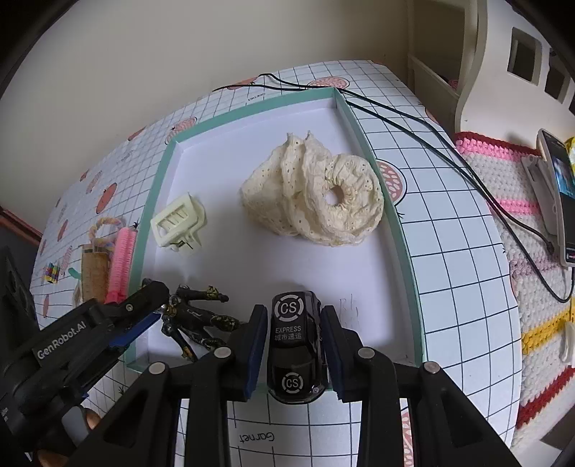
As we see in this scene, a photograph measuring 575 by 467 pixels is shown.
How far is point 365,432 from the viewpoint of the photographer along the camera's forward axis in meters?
0.044

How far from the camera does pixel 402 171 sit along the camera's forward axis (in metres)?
0.180

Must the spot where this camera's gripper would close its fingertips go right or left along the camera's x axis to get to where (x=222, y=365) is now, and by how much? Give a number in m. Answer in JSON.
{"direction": "left", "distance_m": 0.026}

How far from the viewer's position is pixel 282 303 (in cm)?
12.6

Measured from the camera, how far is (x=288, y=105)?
231mm

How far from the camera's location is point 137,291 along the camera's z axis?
12.5 centimetres

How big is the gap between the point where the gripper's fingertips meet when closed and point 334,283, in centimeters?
4.2

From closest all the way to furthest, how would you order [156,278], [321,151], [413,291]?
1. [413,291]
2. [321,151]
3. [156,278]

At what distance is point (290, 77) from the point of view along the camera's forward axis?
296mm

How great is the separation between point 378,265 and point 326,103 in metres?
0.211

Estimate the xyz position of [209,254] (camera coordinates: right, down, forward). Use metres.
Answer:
(-0.073, 0.001, 0.189)

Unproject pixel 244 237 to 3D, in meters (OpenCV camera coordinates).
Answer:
(-0.041, -0.014, 0.187)

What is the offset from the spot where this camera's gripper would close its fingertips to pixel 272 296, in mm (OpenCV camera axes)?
(-15, -5, 33)

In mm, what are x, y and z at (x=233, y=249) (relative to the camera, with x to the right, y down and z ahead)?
(-49, -3, 185)

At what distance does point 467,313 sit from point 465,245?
5.6cm

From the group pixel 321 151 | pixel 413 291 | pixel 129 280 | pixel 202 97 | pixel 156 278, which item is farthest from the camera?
pixel 202 97

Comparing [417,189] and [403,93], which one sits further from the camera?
[403,93]

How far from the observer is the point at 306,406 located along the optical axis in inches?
5.05

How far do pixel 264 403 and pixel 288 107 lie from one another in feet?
1.016

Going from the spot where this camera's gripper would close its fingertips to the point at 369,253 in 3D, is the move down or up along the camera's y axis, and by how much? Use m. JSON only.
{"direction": "up", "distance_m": 0.036}

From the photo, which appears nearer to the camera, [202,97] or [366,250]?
[366,250]

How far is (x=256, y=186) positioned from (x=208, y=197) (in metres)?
0.063

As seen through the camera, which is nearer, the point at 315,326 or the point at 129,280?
the point at 315,326

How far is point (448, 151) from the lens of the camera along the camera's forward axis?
17.6cm

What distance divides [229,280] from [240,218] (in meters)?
0.058

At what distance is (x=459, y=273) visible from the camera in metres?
0.136

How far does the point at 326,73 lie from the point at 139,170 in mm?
364
